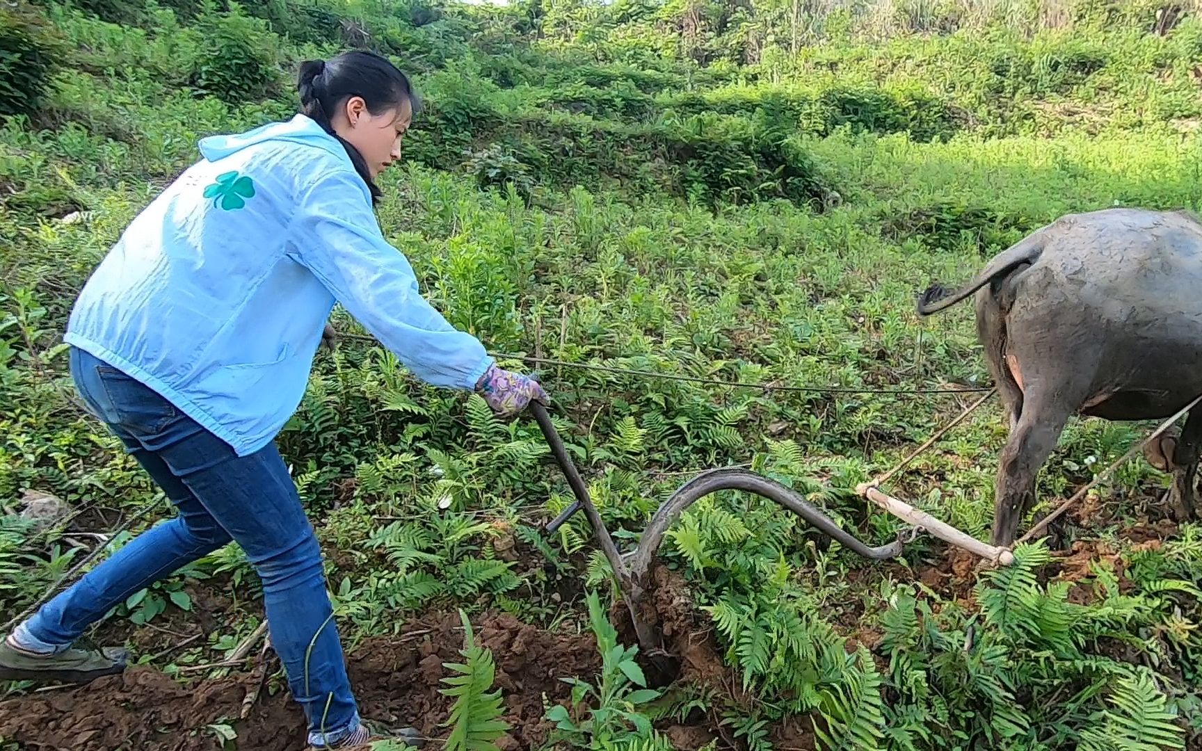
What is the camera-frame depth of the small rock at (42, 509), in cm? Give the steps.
Opposite edges: (23, 493), (67, 515)
Actual size across the view ≈ 19.0 cm
Apparent size = √((67 - 23)² + (515 - 493)²) = 49 px
Focal length ≈ 760 px
Distance from the camera = focal length · actual size / apparent size = 760 · 19.0 / 49 = 294.7 cm
